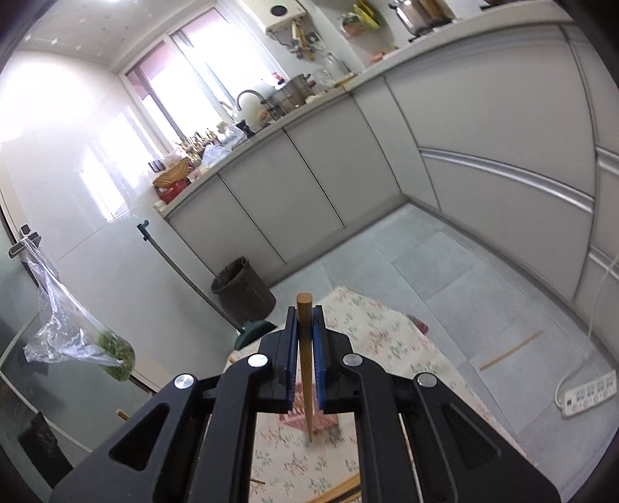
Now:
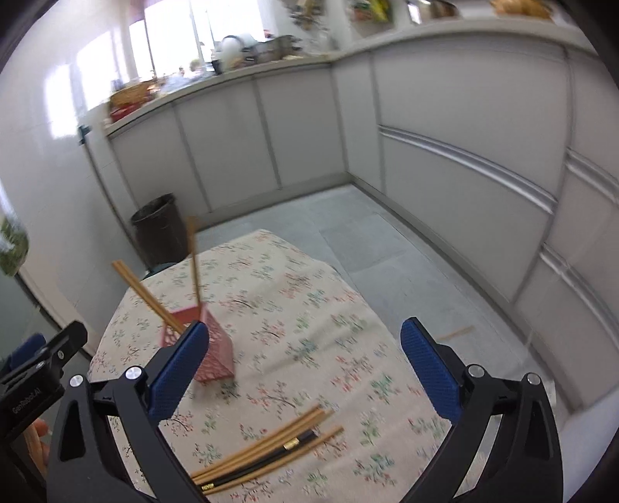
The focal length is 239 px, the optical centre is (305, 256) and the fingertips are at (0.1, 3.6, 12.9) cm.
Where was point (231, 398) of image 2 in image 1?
[337, 442]
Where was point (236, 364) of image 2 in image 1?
[339, 415]
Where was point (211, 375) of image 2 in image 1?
[320, 427]
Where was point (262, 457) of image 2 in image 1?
[354, 487]
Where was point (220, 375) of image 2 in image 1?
[327, 426]
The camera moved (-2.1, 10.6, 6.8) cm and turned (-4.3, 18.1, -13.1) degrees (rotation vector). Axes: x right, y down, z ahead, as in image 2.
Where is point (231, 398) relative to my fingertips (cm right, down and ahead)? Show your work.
Same point in image 1: (337, 442)
Lens distortion: too large to triangulate
Depth ≈ 28.8 cm
Right of the camera ≈ -10.6 cm
Down from the camera ≈ 20.6 cm
From the fingertips = (right, down, depth) - fingertips = (-10.6, 20.6, 28.8) - (0.1, 3.6, 12.9) = (-10.7, 17.0, 15.9) cm
Between the fingers? no
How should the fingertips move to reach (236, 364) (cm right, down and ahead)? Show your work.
Same point in image 1: (339, 415)
Lens distortion: too large to triangulate
Depth ≈ 33.4 cm
Right of the camera ≈ -10.6 cm
Down from the camera ≈ 16.9 cm
From the fingertips = (right, down, depth) - fingertips = (-10.6, 16.9, 33.4) - (0.1, 3.6, 12.9) = (-10.7, 13.3, 20.5) cm
Between the fingers? no
